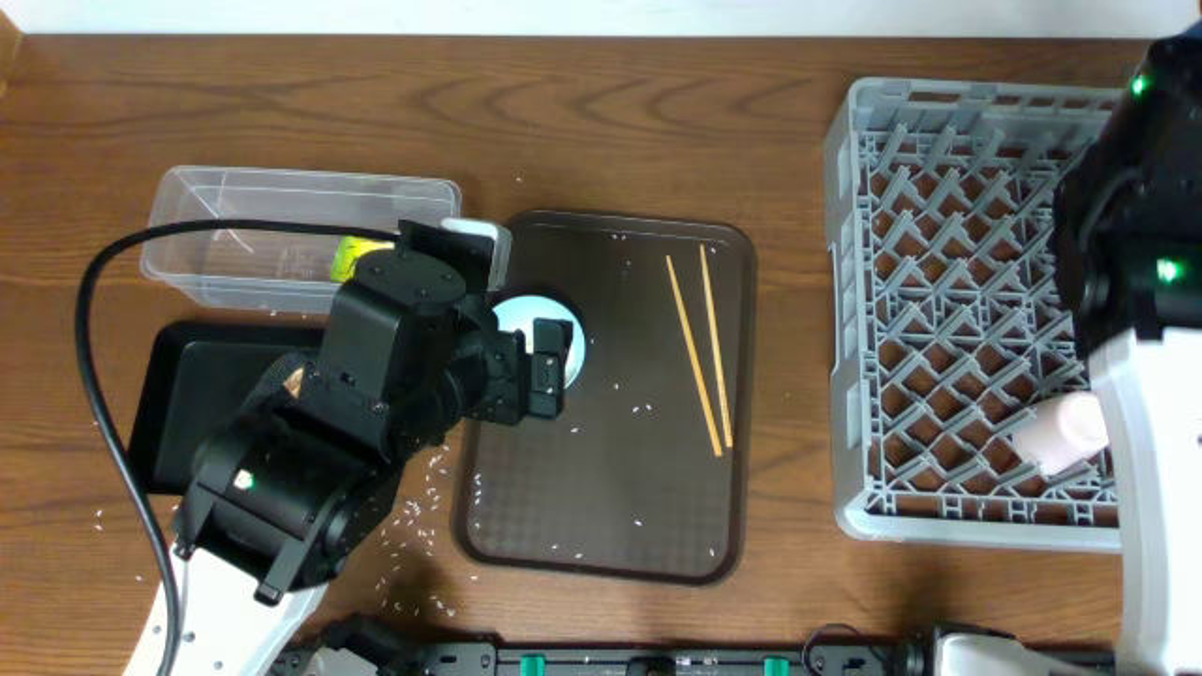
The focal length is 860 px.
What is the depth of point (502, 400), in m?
0.55
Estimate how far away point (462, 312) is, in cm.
56.0
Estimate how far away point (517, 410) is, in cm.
54.8
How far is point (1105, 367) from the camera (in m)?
0.47
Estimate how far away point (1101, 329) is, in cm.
46.9
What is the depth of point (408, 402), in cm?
47.5
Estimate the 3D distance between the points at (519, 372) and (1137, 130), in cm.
37.6
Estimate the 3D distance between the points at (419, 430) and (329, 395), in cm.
6.4
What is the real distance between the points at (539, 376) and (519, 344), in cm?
3.6
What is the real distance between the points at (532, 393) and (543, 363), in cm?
2.5
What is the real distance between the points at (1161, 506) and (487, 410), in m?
0.38
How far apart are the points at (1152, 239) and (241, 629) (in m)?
0.52
